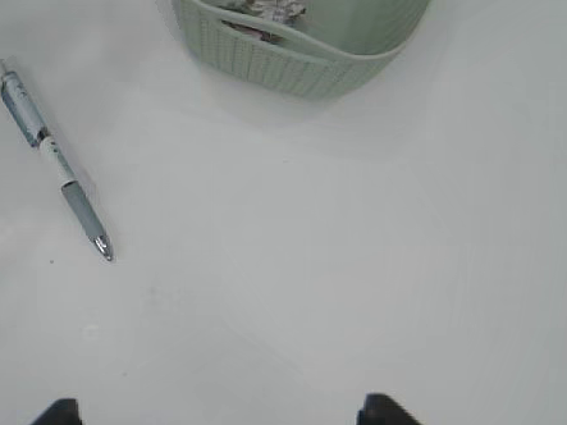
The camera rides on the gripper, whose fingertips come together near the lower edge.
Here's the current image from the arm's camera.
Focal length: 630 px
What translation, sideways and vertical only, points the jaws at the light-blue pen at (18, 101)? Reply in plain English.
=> Pointing the fingers straight at the light-blue pen calls for a shift of 123 mm left and 11 mm up.
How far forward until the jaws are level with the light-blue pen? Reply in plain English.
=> Along where the gripper points, the separation between its tips and the light-blue pen is 326 mm.
